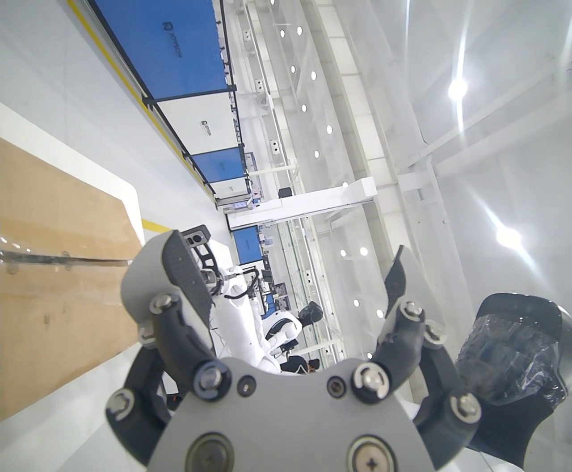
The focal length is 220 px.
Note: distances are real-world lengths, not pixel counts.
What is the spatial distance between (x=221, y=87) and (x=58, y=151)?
2.915 meters

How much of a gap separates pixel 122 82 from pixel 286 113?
6.155 m

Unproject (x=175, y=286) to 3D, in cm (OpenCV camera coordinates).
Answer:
(-4.5, 2.0, 8.2)

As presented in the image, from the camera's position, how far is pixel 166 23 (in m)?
1.803

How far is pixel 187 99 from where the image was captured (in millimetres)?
2733

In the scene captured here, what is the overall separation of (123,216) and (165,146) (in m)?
3.352

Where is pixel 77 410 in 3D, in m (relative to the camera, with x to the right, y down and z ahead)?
(-0.370, 0.302, 0.328)

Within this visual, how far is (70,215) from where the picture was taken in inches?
9.07

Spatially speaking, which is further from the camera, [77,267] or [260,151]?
[260,151]

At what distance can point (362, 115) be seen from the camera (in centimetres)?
586.5

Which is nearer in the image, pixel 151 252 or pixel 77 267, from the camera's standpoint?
pixel 151 252

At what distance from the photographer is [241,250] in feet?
22.332

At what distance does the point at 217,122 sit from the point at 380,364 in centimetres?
390.4

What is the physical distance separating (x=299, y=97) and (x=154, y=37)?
638.6 centimetres

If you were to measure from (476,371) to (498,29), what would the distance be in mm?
5614

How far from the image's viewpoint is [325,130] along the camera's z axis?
684.0cm

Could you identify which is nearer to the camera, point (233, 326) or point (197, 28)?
point (233, 326)

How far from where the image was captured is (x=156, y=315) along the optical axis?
73 millimetres

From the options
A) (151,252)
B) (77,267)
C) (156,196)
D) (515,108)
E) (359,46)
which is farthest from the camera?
(359,46)

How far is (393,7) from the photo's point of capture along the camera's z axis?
14.284 ft

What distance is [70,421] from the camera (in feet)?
1.013

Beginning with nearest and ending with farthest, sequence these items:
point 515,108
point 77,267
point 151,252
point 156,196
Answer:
point 151,252 → point 77,267 → point 156,196 → point 515,108

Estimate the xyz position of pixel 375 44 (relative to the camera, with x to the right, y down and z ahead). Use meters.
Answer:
(2.102, -4.897, 5.149)
